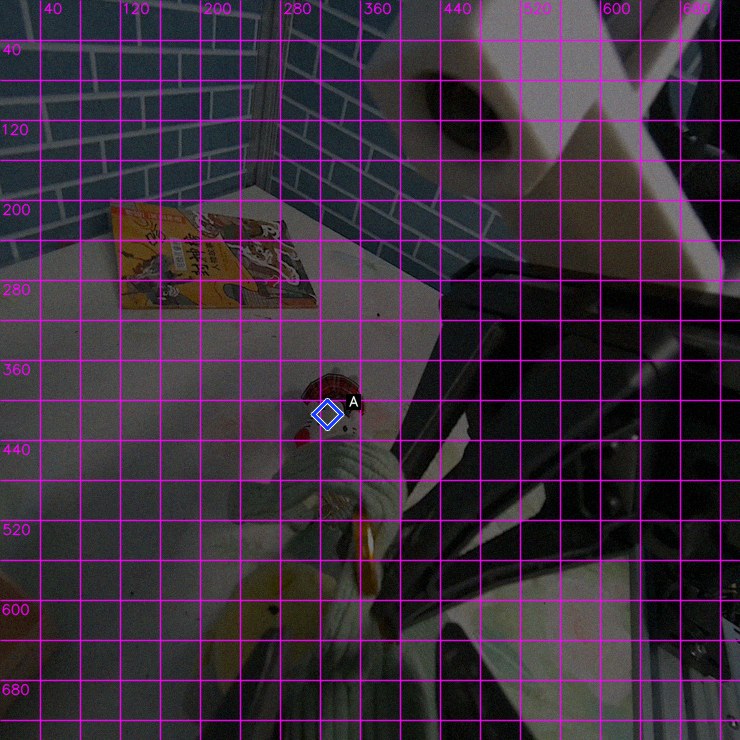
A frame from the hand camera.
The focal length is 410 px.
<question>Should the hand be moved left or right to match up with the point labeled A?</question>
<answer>Left</answer>
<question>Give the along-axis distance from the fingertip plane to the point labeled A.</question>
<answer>272 millimeters</answer>
